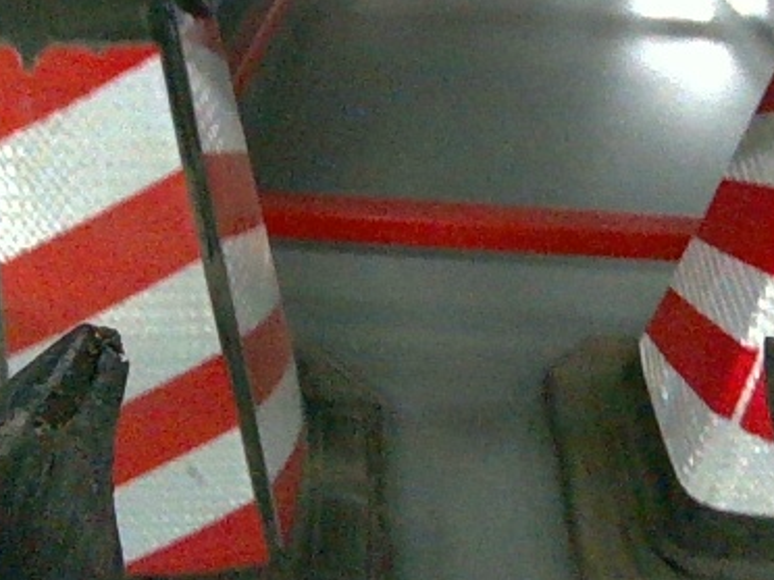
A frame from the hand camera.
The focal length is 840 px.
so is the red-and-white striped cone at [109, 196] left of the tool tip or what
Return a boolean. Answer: True
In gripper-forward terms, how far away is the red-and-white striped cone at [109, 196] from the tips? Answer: About 0.324 meters
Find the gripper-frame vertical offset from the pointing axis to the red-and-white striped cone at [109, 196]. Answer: Down 0.181 meters
